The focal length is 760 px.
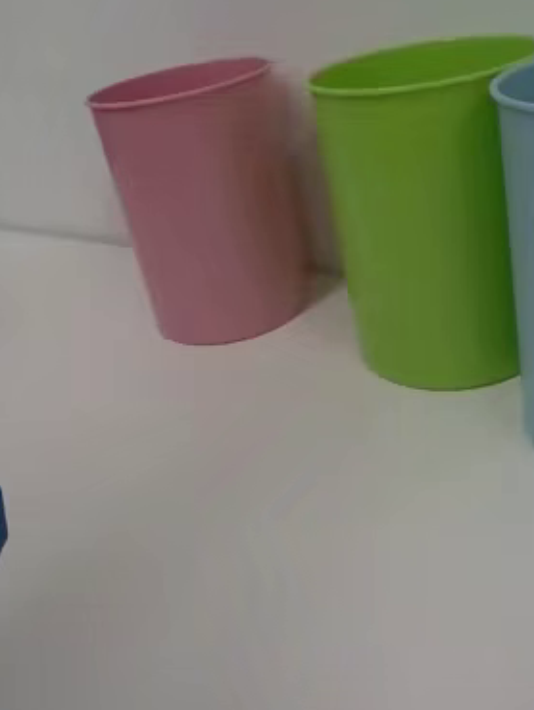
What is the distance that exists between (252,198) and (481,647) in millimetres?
371

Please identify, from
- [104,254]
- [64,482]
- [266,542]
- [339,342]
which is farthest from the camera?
[104,254]

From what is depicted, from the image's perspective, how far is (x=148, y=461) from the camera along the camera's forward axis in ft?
1.764

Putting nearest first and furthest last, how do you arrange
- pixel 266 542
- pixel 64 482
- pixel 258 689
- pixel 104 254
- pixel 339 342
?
pixel 258 689 < pixel 266 542 < pixel 64 482 < pixel 339 342 < pixel 104 254

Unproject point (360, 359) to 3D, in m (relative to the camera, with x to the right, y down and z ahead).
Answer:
(0.073, 0.003, 0.599)

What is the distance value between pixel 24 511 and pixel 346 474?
21.6 centimetres

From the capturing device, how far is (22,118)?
2.923 ft

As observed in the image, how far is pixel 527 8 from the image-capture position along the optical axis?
48.3cm

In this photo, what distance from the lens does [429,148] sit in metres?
0.436

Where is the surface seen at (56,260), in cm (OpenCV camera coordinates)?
(-25.5, -11.6, 91.3)

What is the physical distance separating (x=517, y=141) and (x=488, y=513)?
20.7 cm

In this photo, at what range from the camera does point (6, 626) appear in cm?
43.9

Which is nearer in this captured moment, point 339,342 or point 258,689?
point 258,689

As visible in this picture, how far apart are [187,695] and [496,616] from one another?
0.509ft

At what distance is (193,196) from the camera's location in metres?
0.581

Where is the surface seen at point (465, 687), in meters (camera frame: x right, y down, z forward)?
(0.090, 0.150, 0.354)

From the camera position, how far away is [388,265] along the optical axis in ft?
1.632

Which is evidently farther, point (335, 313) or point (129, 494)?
point (335, 313)

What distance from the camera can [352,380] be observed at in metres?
0.576

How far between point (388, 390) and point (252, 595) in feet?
0.639

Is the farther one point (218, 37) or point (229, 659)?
point (218, 37)

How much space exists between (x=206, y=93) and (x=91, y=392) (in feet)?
0.859

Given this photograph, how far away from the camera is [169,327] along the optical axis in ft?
2.227
